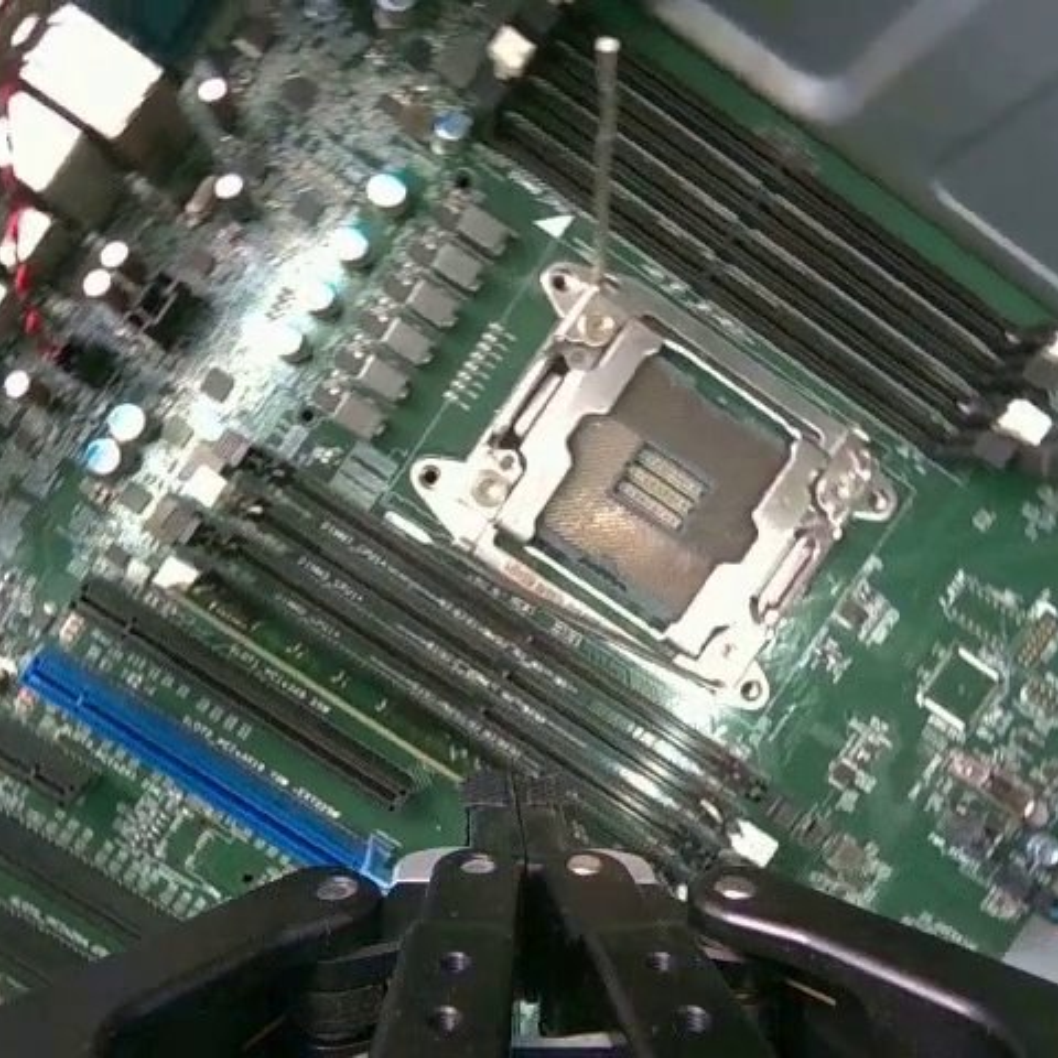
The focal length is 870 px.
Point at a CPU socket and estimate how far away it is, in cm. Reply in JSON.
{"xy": [660, 490], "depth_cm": 21.0}
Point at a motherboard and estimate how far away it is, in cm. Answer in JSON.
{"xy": [415, 505], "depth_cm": 20.9}
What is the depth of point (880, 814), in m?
0.22
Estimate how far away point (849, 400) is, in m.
0.21
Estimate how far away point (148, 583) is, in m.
0.21
